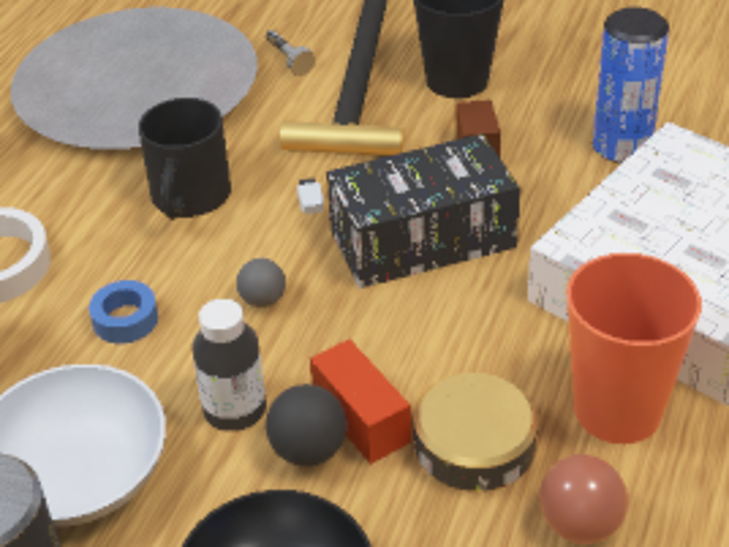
Range to the bottle at <229, 368> (cm)?

89.2 cm

Range to the plate at <129, 74> (cm)?

127.1 cm

Range to the spot at pixel <319, 191> (cm)?

111.4 cm

Range to the ball at <583, 499> (cm)?

82.5 cm

Range to the spot at pixel <191, 148> (cm)?

106.4 cm

